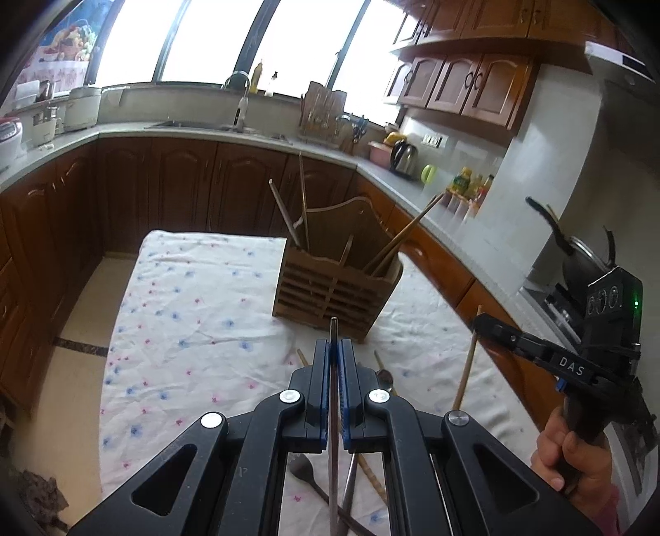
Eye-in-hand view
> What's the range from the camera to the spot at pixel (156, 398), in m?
0.202m
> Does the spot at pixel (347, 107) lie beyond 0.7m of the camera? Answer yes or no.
yes
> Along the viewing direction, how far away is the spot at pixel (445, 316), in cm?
51.4cm
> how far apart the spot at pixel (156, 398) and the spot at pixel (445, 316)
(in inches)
21.1in
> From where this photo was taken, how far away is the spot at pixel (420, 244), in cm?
78.8cm
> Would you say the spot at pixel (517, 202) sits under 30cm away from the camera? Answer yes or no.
no
